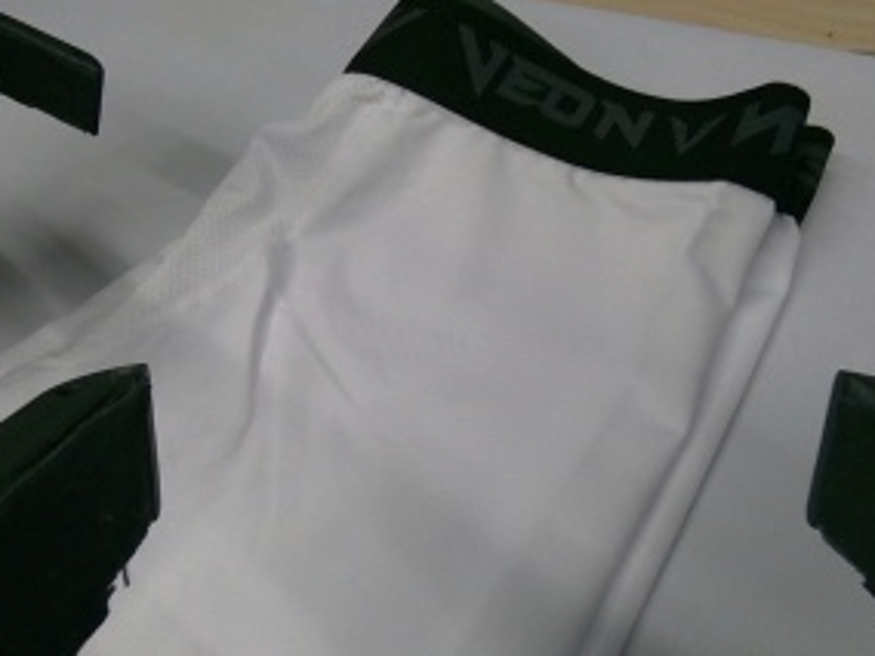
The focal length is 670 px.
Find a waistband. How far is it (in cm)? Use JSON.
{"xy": [596, 112], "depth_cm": 21.0}
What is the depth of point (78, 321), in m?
0.24
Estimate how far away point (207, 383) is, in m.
0.21
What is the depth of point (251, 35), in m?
0.36
